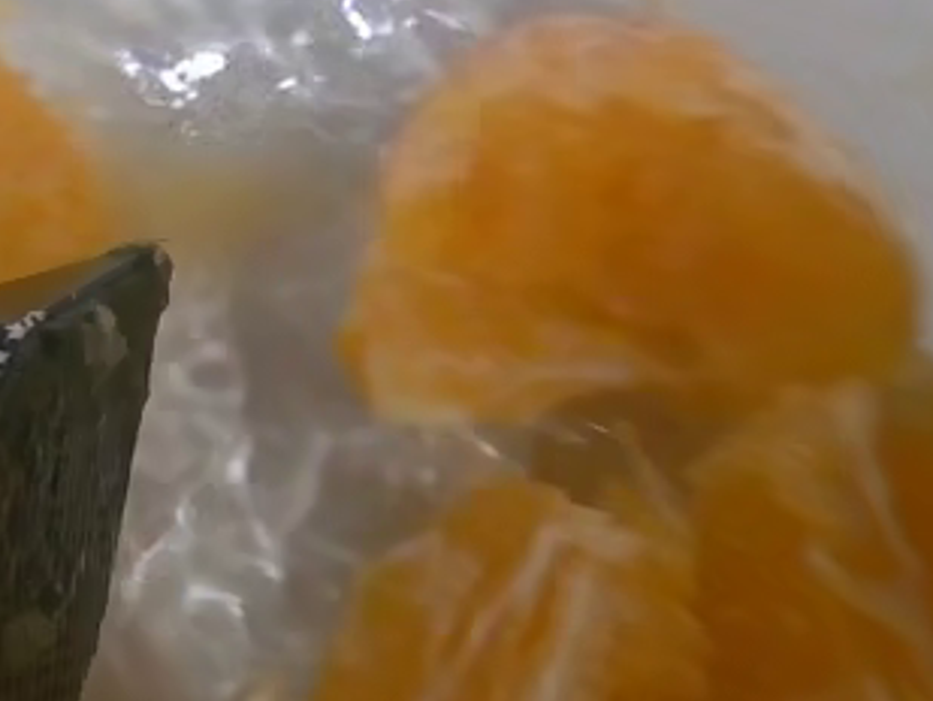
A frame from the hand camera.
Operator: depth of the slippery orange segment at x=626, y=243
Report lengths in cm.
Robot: about 9.7 centimetres
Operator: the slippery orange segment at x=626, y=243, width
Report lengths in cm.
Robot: about 4.1 centimetres
